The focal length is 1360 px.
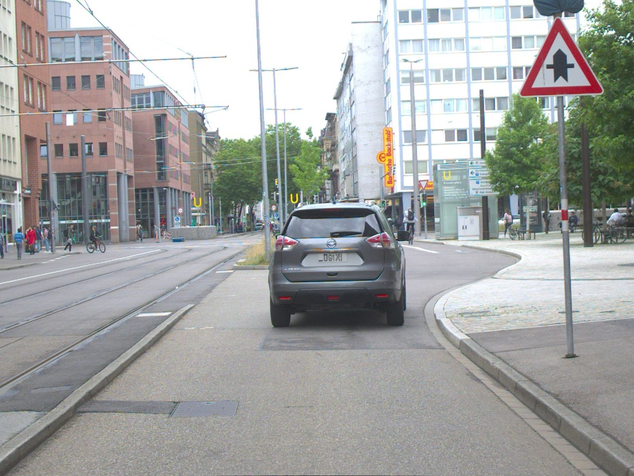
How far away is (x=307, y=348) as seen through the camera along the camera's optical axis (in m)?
15.9

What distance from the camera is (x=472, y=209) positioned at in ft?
253

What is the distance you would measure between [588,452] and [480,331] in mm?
7649

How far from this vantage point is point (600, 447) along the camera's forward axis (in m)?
8.53

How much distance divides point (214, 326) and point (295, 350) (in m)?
3.53

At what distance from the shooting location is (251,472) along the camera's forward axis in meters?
8.19

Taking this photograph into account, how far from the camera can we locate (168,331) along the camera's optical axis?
17.4 metres

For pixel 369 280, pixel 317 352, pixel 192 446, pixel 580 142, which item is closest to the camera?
pixel 192 446

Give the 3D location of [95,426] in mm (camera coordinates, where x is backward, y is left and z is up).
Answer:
(-10059, 1644, -1384)

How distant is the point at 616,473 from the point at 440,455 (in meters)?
1.21

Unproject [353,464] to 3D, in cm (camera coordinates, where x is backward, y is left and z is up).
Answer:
(-841, -23, -139)

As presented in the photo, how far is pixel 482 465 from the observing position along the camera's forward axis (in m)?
8.35

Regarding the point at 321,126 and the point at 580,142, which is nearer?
the point at 580,142

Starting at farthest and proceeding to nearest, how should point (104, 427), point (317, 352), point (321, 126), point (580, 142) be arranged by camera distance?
point (321, 126), point (580, 142), point (317, 352), point (104, 427)

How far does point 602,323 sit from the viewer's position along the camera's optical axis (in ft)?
53.6

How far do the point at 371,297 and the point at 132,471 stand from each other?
925 cm

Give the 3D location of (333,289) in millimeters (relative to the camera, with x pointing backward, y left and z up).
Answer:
(-17283, -216, -648)

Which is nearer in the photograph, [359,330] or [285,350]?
[285,350]

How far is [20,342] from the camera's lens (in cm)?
1698

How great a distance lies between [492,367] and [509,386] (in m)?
0.91

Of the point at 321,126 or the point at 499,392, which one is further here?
the point at 321,126

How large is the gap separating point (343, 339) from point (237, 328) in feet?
7.63

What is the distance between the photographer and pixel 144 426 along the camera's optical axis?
10084 millimetres
